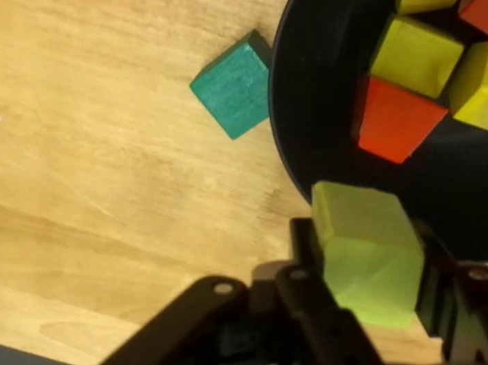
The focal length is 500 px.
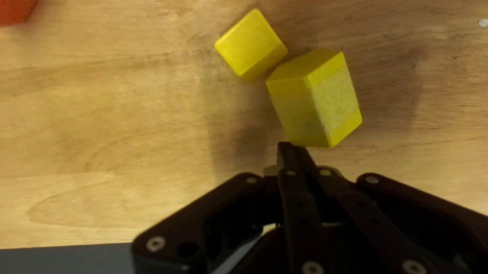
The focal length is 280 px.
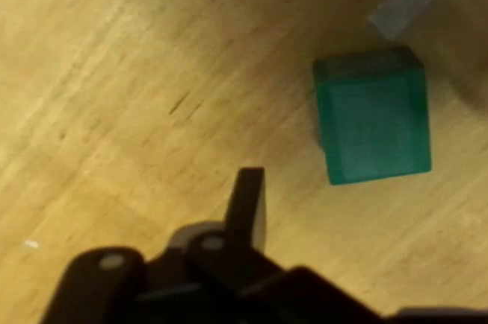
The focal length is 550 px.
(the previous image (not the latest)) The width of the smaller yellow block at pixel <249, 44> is 0.03 meters.
